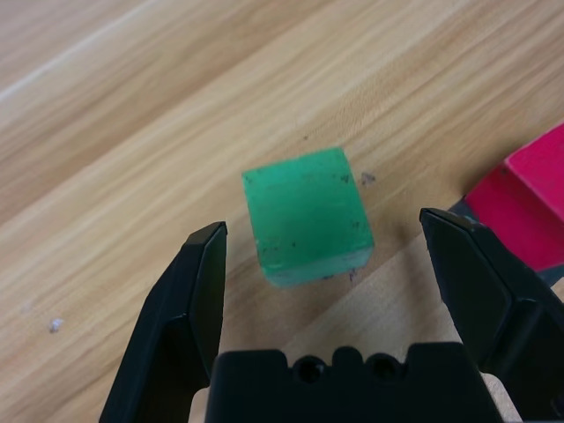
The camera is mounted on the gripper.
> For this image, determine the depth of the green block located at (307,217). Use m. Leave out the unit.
0.120
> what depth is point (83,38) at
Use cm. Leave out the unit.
22.3
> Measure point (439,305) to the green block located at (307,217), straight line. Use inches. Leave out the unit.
2.7
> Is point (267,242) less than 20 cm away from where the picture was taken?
Yes.
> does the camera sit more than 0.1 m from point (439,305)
Yes.
